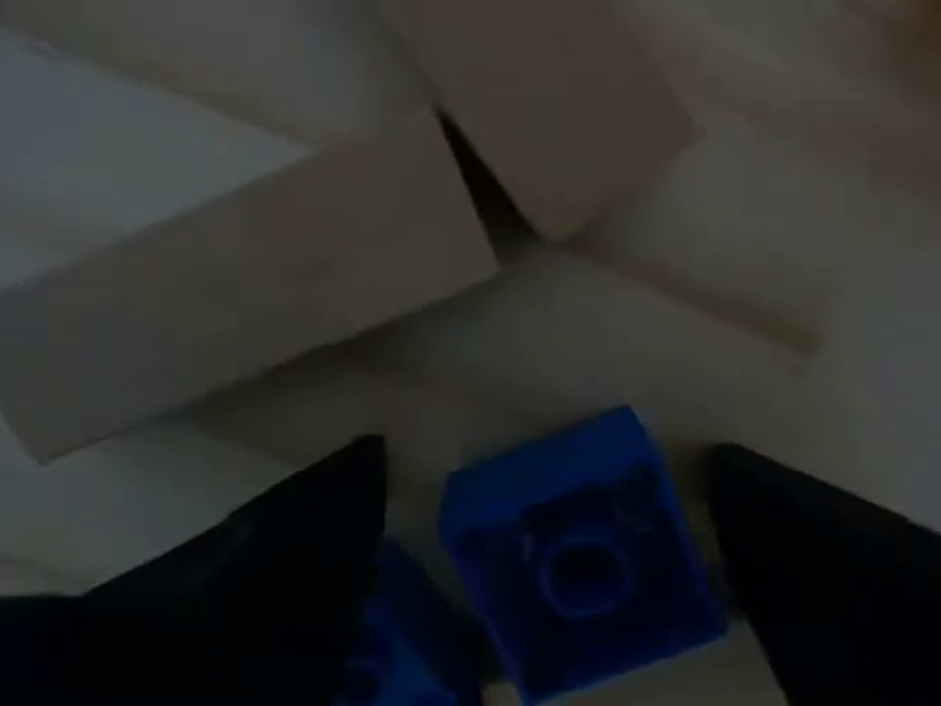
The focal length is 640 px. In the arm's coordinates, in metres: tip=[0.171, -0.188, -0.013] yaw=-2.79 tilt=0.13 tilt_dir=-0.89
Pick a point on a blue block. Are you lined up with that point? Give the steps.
Blue block: pixel (577, 554)
Where the gripper would land: (554, 464)
Error right in the image ≈ 0.003 m
Error up in the image ≈ -0.007 m
Image right, in the arm's axes = (cos(yaw), sin(yaw)) = (cos(-2.79), sin(-2.79)) = (-0.939, -0.344)
Image up, in the arm's axes = (-sin(yaw), cos(yaw)) = (0.344, -0.939)
Move = error right * image right + error up * image up = 0.003 * (-0.939, -0.344) + (-0.007) * (0.344, -0.939) = (-0.005, 0.006) m
Goal = tip + move = (0.171, -0.188) + (-0.005, 0.006) = (0.166, -0.182) m
Distance to move = sqrt((-0.005)^2 + 0.006^2) = 0.008 m
Lined up (within 0.02 m)? 0.008 < 0.02, so yes
